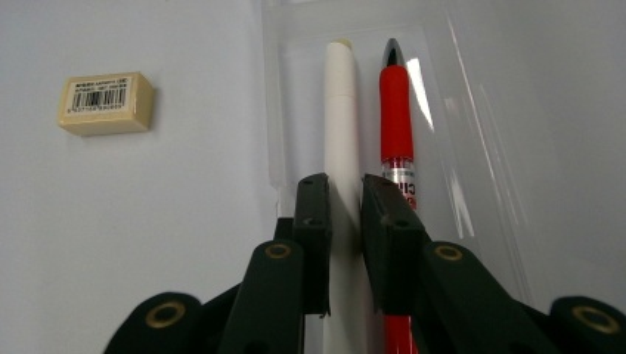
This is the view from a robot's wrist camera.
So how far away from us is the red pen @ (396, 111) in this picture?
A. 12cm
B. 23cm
A
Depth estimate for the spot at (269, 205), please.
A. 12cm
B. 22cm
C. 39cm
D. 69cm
A
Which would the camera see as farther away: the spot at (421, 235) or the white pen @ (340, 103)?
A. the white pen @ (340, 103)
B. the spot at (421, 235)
A
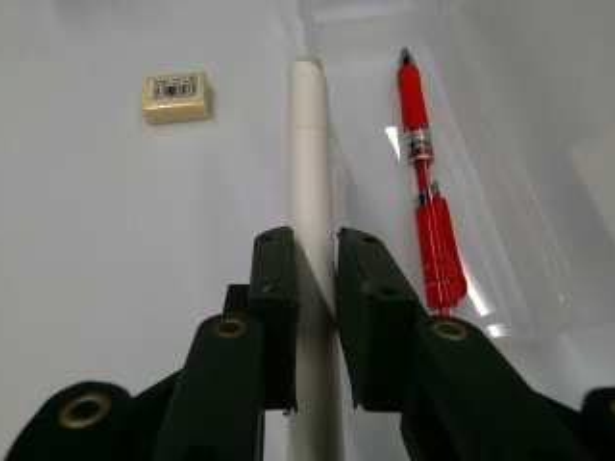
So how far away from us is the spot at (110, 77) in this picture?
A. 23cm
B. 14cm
A
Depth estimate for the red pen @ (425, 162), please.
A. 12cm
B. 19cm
B
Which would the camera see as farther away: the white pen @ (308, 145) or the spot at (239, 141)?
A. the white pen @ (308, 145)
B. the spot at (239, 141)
B
